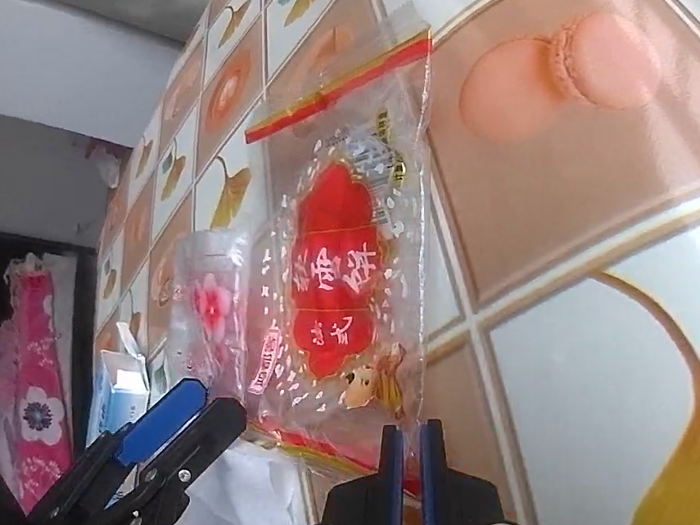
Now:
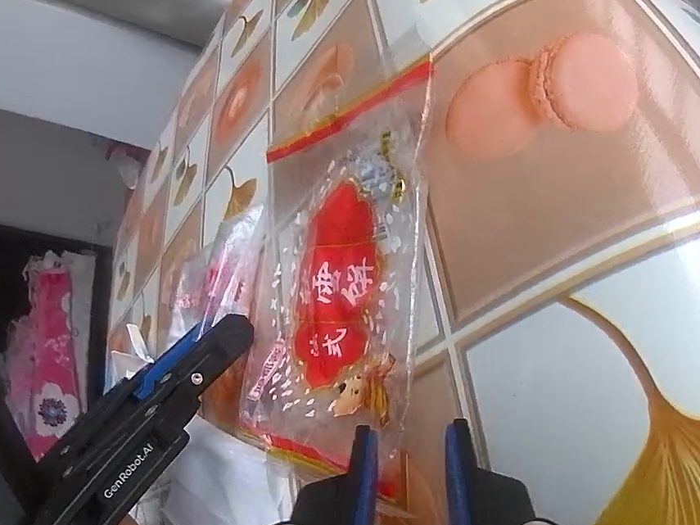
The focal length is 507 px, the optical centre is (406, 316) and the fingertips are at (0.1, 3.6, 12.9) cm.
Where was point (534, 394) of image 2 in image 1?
[568, 373]
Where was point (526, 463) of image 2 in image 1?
[561, 446]
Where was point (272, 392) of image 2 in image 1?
[279, 387]
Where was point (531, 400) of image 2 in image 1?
[565, 379]
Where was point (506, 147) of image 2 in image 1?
[528, 124]
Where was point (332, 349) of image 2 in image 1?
[341, 338]
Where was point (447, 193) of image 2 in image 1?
[462, 173]
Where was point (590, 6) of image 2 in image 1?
out of view
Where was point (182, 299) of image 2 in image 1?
[173, 292]
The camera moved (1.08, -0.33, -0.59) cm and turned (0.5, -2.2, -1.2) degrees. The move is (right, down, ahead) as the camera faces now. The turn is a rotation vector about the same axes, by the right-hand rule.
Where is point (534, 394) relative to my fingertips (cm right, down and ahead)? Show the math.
In image 1: (568, 373)
Lens distortion: small
Without the rotation = (568, 373) rotated by (-0.5, 2.2, 1.2) degrees = (589, 382)
Shift in x = 589 - 534 = 55 px
Pixels from centre = 589 - 406 = 183 px
Depth = (focal length * move right - pixels from centre * move ahead) / shift = (507 * 1.08 - 183 * (-0.59)) / 55 = (547.56 - (-107.97)) / 55 = 655.53 / 55 = 11.9 cm
Right of the camera = (x - centre x) * depth / focal length = (534 - 406) * 11.9 / 507 = 3.0 cm
Down from the camera = (y - centre y) * depth / focal length = (394 - 316) * 11.9 / 507 = 1.8 cm
From the fingertips = (right, down, depth) - fingertips = (3.0, 1.8, 11.9) - (0.1, 3.6, 12.9) = (2.9, -1.8, -1.0) cm
Between the fingers? no
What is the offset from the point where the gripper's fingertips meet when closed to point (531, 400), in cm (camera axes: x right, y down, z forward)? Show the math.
In image 1: (565, 379)
Lens distortion: small
Without the rotation = (565, 379) rotated by (-0.5, 2.2, 1.2) degrees = (585, 388)
Shift in x = 585 - 531 = 54 px
Pixels from centre = 585 - 406 = 179 px
Depth = (focal length * move right - pixels from centre * move ahead) / shift = (507 * 1.08 - 179 * (-0.59)) / 54 = (547.56 - (-105.61)) / 54 = 653.17 / 54 = 12.1 cm
Right of the camera: about 3.1 cm
Down from the camera: about 2.1 cm
From the fingertips = (right, down, depth) - fingertips = (3.1, 2.1, 12.1) - (0.1, 3.6, 12.9) = (3.0, -1.5, -0.8) cm
Between the fingers? maybe
